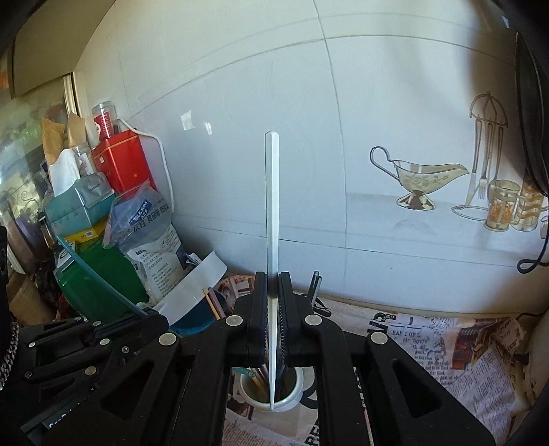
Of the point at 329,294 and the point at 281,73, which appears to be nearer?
the point at 281,73

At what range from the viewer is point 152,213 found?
1.184 ft

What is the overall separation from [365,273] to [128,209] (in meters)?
0.439

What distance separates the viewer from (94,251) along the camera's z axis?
0.325m

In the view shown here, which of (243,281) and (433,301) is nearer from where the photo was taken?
(433,301)

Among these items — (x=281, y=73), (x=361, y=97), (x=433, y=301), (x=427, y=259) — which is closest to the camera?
(x=361, y=97)

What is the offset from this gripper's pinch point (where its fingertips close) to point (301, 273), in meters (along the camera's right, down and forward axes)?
(0.060, 0.051, 0.262)

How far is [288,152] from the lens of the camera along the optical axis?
0.272m

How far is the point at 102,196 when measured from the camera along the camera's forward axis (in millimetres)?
352

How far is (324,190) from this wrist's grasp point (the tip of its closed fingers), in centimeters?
18.7

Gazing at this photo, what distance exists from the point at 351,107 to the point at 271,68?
109mm

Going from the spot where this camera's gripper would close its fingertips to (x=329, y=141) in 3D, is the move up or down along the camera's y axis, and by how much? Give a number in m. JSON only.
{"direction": "up", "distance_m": 0.140}

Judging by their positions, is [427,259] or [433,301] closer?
[427,259]

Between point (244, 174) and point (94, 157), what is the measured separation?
403mm

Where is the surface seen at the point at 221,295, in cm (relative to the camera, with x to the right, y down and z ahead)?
(-9.1, 13.4, 39.0)

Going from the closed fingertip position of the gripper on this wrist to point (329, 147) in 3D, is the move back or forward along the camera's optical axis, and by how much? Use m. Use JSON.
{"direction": "forward", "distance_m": 0.111}

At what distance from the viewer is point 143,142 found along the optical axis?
393 millimetres

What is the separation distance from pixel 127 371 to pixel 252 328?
50mm

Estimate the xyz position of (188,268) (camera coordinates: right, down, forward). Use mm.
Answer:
(-170, 89, 422)

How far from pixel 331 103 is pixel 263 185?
160mm

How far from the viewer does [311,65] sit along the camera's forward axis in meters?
0.188

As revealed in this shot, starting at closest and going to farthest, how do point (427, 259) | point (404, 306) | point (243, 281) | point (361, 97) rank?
1. point (361, 97)
2. point (427, 259)
3. point (404, 306)
4. point (243, 281)

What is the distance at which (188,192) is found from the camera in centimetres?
41.3

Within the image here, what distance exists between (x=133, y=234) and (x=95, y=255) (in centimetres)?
12.3

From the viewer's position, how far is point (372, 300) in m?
0.344

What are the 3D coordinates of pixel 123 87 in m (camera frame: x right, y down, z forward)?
(-0.337, -0.323, 0.326)

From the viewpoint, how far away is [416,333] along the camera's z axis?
30.0 cm
